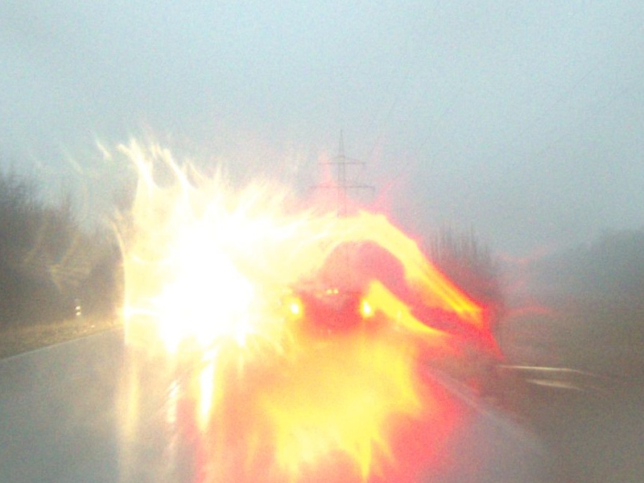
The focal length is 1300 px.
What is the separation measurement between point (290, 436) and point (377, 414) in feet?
4.57

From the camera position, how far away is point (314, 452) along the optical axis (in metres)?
19.9

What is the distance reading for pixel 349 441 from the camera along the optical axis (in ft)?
65.0

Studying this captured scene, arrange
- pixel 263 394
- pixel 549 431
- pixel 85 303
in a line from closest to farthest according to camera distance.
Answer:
pixel 549 431 < pixel 263 394 < pixel 85 303

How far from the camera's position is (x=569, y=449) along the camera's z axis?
40.1 ft

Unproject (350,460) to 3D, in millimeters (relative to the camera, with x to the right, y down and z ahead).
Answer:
(433, 3194, 19867)

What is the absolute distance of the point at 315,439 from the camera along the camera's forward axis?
19.8 metres

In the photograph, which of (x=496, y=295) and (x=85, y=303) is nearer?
(x=85, y=303)

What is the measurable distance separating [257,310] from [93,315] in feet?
34.8

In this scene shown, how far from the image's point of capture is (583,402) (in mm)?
14429

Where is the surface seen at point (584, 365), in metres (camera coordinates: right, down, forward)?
(3.24, 1.46, 15.96)

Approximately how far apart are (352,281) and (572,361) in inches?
179

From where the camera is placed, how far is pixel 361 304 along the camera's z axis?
789 inches

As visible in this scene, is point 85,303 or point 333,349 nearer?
point 333,349

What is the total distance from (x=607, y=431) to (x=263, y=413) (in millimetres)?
8486

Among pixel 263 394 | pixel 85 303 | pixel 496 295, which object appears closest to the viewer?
pixel 263 394

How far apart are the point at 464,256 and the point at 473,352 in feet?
64.4

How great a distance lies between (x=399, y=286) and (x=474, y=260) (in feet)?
18.3

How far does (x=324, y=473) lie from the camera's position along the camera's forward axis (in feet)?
65.2

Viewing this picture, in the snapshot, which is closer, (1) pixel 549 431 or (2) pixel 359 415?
(1) pixel 549 431

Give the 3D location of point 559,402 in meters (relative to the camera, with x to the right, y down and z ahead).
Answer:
(2.71, 1.76, 14.78)

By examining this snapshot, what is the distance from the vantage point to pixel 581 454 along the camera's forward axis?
11744 mm

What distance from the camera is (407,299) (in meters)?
38.3
